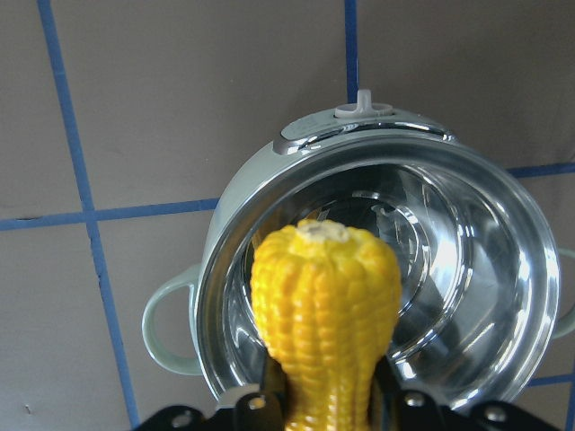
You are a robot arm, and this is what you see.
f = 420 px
What's the distance to pixel x=528, y=390 from the camera position?
46.0 cm.
Is the distance from the camera to pixel x=495, y=171 greater than the distance to pixel x=251, y=33? Reply YES or NO.
NO.
Looking at this photo, what's the depth of pixel x=281, y=370?
13.4 cm.
Estimate the camera's range to pixel x=386, y=121.
25.1 cm.
What distance separates pixel x=510, y=380 from the camera?
29.2 cm.
If I'm looking through this camera, how far away is pixel x=340, y=382?
13.3 cm.
